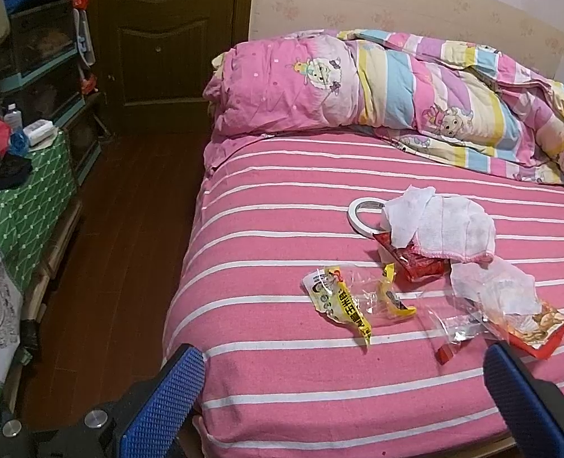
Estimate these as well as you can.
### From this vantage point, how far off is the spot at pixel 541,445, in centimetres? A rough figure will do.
6 centimetres

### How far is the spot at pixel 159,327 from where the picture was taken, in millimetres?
950 millimetres

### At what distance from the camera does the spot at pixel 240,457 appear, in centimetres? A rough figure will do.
36 centimetres

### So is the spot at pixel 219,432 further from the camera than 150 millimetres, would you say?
Yep

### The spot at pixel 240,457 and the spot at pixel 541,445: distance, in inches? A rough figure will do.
16 inches

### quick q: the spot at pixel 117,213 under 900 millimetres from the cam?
Nope

